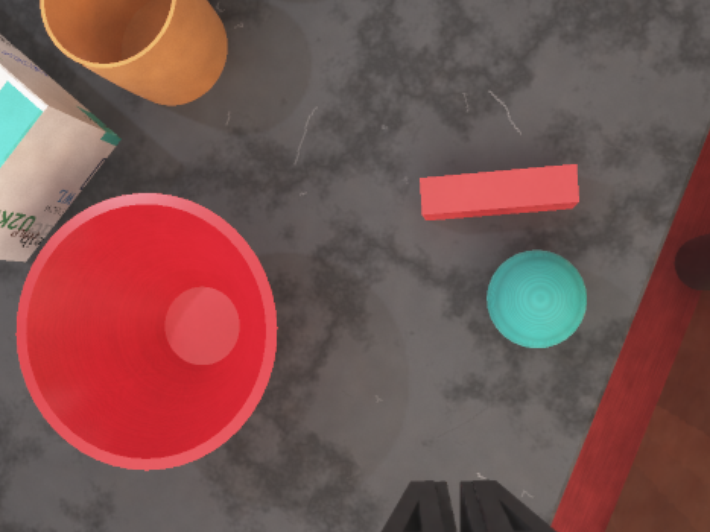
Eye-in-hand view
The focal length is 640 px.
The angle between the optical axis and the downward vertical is 12°.
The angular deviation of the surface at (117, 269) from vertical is 30°.
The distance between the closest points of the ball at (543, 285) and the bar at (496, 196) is 2 cm.
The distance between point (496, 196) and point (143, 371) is 17 cm.
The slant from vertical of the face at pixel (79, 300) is 30°.
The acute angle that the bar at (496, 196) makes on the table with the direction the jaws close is 3°.
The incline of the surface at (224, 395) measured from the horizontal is 60°.
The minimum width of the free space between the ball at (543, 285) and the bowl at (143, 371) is 8 cm.
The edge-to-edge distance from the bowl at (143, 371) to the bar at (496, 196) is 7 cm.
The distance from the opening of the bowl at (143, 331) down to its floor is 5 cm.
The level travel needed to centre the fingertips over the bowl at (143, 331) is 13 cm.
